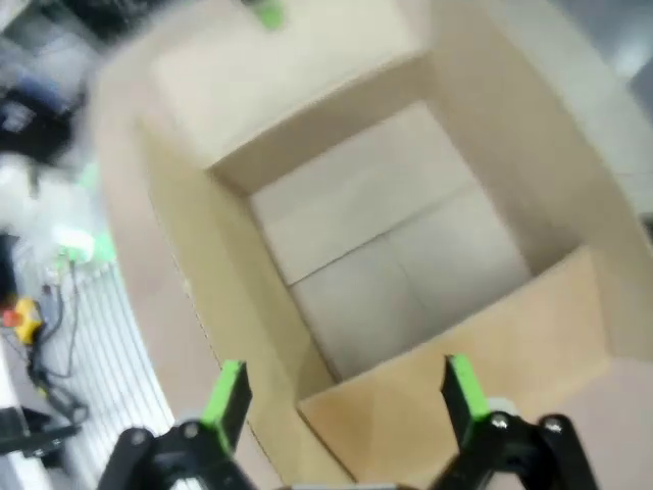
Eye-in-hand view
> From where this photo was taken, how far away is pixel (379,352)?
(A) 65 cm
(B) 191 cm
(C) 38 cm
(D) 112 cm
(C)
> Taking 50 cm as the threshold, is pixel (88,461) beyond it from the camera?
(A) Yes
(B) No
(A)
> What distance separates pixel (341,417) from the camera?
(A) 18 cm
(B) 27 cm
(B)
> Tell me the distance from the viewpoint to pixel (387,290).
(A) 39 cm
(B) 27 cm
(A)
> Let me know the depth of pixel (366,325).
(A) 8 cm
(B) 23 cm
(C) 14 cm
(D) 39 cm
(D)
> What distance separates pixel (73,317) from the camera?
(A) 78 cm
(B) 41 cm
(A)
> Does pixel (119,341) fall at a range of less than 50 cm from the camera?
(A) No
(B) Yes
(A)
